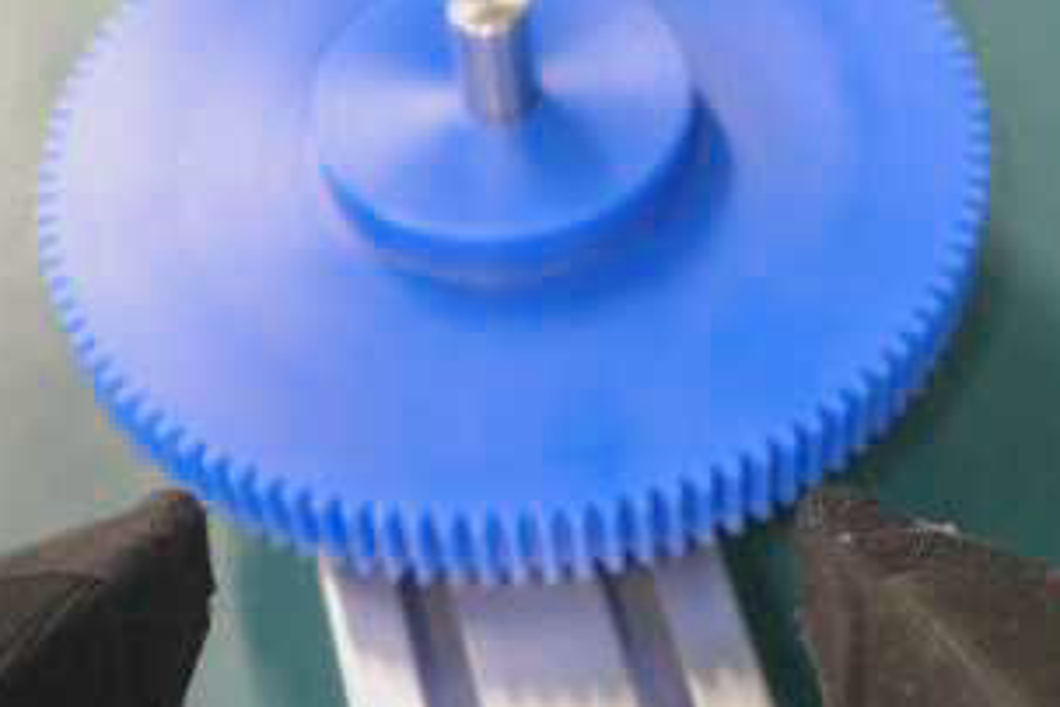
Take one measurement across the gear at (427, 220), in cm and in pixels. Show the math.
Actual span ≈ 14.6 cm
Opposite edges: (50, 279), (983, 135)
Apparent span = √((983 - 50)² + (279 - 135)²) = 944 px
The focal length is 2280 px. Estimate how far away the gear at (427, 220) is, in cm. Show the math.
Depth = focal length · actual span / apparent span = 2280 · 14.6 / 944 = 35.3 cm
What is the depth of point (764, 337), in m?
0.335
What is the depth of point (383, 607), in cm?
35.6
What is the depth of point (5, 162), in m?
0.438
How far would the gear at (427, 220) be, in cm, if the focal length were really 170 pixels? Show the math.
Depth = focal length · actual span / apparent span = 170 · 14.6 / 944 = 2.6 cm
